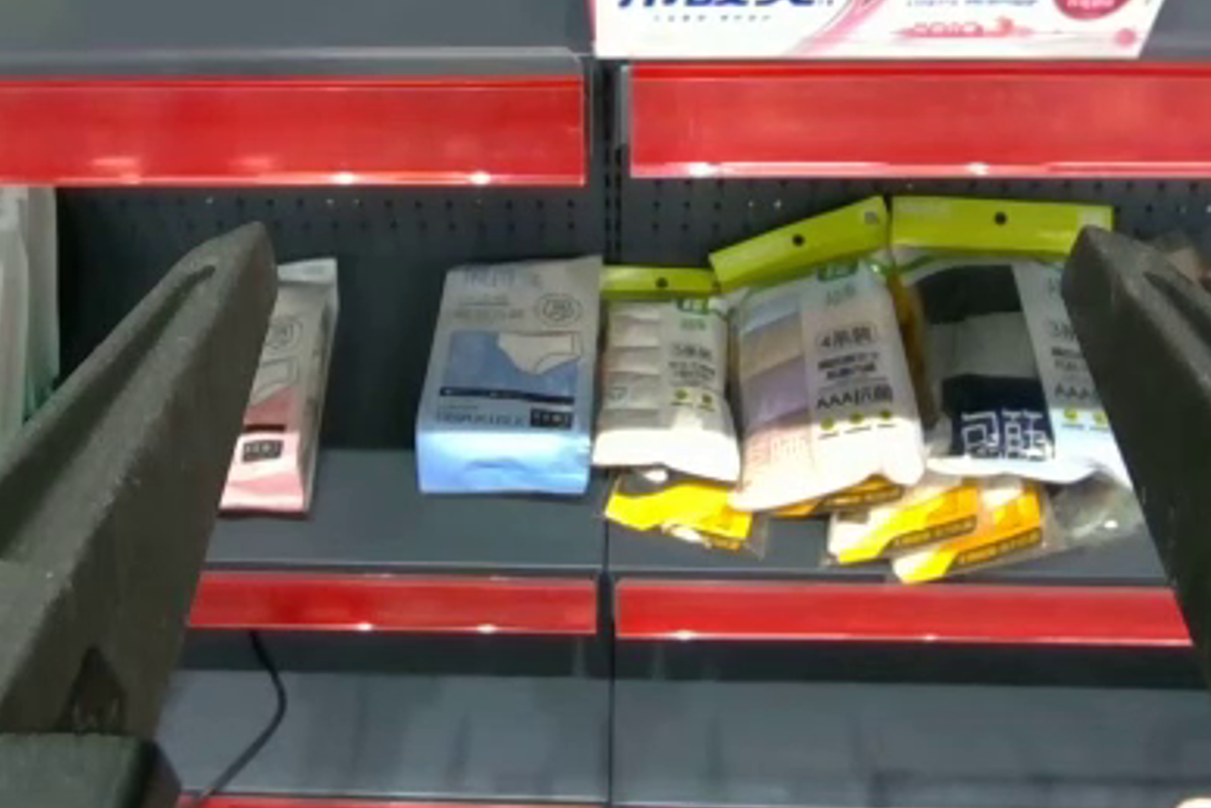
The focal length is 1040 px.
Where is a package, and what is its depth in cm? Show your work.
Position in the image: (510, 382)
Edges: (428, 370), (590, 377)
Apparent size = √((590 - 428)² + (377 - 370)²) = 162 px
Physical size ≈ 11.4 cm
Distance from the camera = focal length × physical size / apparent size = 1040 × 11.4 / 162 = 73.2 cm
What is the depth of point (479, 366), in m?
0.734
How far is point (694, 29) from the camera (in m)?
0.338
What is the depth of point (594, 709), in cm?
100.2
